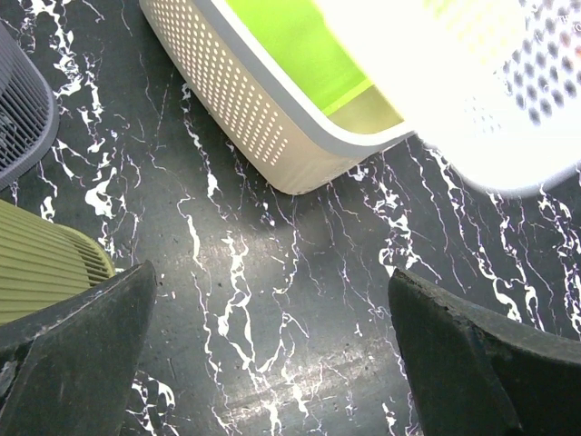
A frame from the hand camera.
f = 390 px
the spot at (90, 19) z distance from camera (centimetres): 47
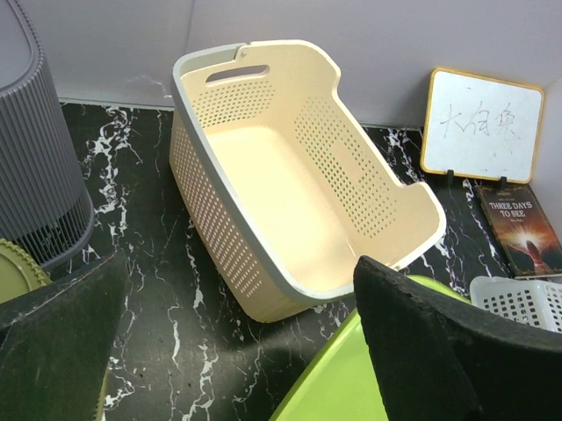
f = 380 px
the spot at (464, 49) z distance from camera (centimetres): 76
